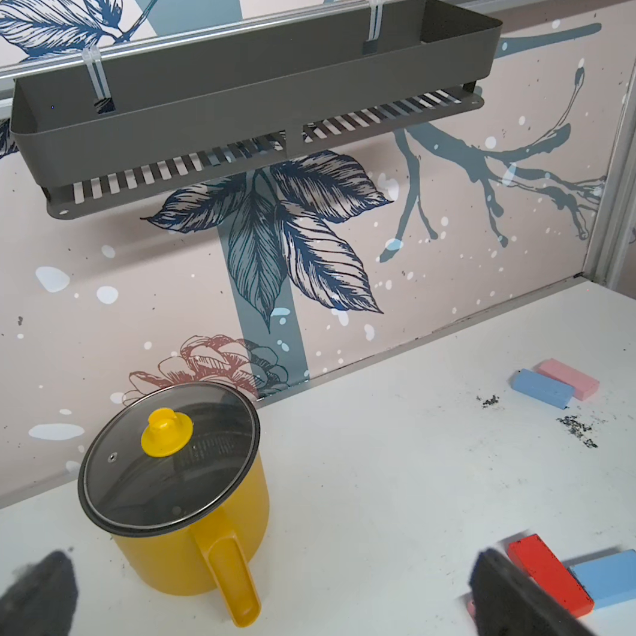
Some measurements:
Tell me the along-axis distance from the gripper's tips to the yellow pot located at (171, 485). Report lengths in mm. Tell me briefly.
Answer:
About 192 mm, forward only.
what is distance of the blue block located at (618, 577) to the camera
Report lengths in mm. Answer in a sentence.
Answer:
Its depth is about 333 mm.
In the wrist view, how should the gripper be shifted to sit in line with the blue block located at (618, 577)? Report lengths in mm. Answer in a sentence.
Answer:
The move is 288 mm right and 228 mm down.
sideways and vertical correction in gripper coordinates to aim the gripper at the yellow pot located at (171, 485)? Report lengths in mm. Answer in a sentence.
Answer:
The sideways and vertical offset from the gripper's axis to the yellow pot located at (171, 485) is 84 mm left and 171 mm down.
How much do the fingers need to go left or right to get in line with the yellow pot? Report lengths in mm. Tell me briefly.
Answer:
Roughly 84 mm left for the yellow pot.
